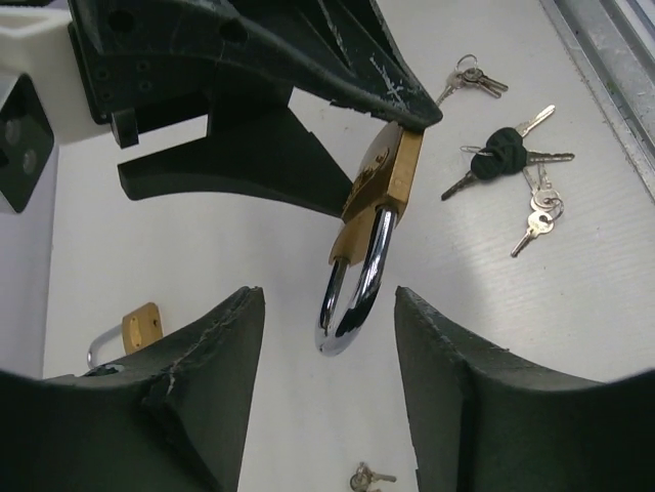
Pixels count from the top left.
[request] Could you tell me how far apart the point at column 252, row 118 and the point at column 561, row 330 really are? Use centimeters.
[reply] 26.7 cm.
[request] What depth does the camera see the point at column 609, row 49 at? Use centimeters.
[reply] 34.4 cm.
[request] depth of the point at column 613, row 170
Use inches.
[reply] 12.4 in.
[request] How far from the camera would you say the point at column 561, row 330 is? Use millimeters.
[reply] 300 mm.
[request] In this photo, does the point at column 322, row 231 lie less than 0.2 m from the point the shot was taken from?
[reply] No.
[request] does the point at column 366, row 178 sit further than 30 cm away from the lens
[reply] No.
